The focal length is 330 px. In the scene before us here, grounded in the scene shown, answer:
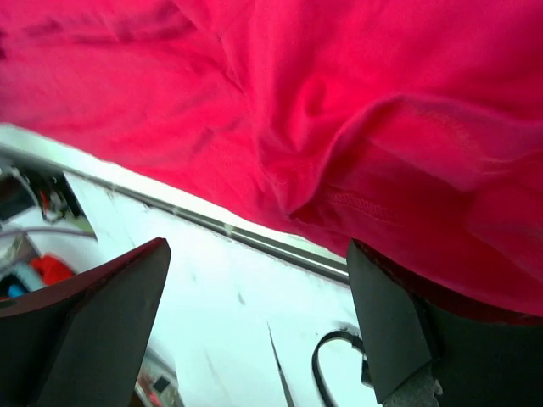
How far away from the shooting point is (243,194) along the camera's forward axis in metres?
0.22

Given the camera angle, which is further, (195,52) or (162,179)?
(162,179)

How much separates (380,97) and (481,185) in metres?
0.05

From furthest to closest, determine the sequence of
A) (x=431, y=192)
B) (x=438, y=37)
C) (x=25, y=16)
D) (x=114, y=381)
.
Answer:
(x=25, y=16) > (x=431, y=192) > (x=438, y=37) > (x=114, y=381)

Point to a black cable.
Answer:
(316, 360)

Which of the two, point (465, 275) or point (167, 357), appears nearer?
point (465, 275)

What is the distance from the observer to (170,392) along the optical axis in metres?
0.70

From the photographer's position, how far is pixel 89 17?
21.1 centimetres

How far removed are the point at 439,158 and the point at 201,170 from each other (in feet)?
0.51

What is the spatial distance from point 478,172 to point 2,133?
0.57m

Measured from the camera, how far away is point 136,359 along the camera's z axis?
0.11m

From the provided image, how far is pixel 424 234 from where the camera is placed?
159mm

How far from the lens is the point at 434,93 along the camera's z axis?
12.6 centimetres

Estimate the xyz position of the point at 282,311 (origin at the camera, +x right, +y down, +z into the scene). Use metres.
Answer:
(0.009, 0.090, 0.291)

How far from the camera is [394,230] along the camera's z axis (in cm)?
16.7

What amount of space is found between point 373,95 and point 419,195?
0.05 m

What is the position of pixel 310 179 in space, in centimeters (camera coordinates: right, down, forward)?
(2.0, -1.5, 16.9)

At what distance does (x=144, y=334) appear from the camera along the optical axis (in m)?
0.12
